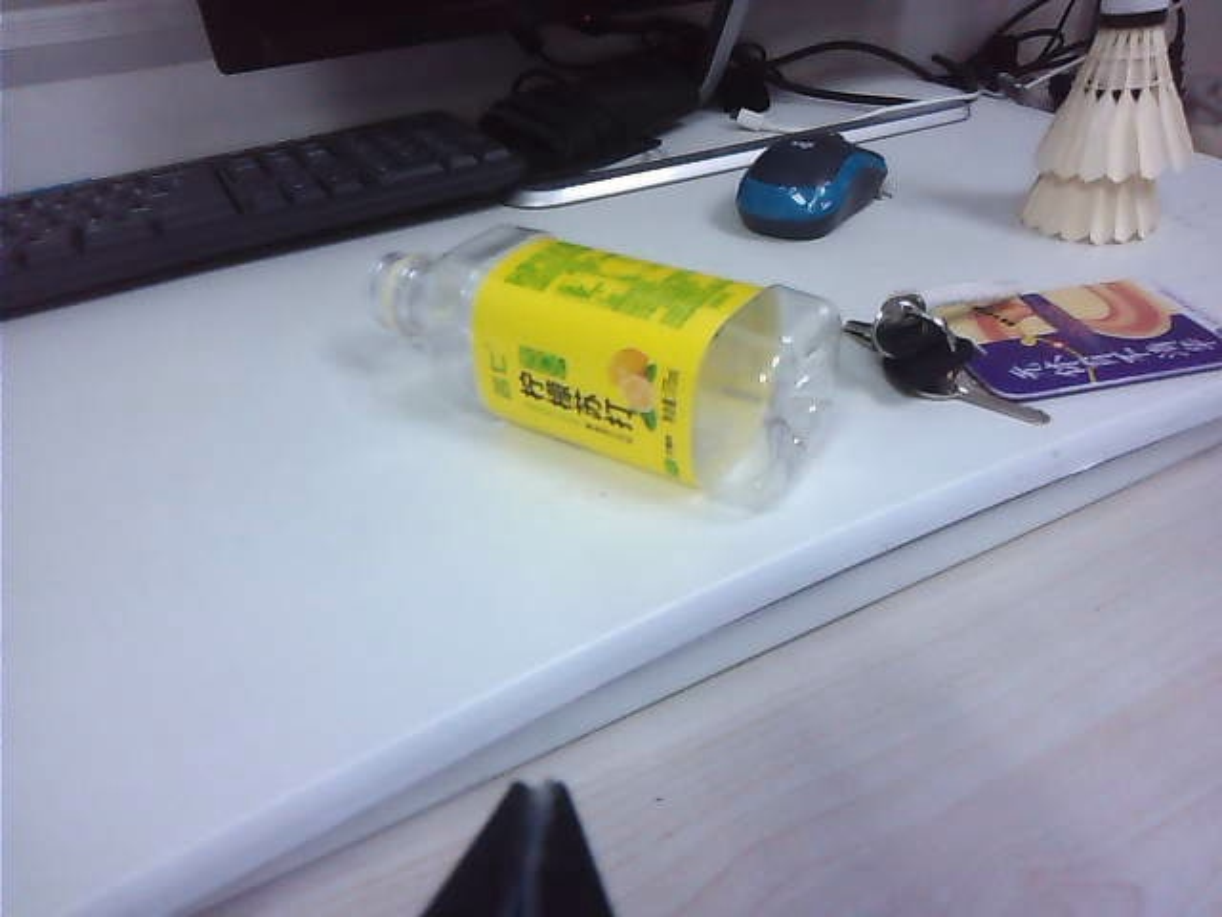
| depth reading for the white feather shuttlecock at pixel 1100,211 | 40 centimetres |
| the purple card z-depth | 33 centimetres |
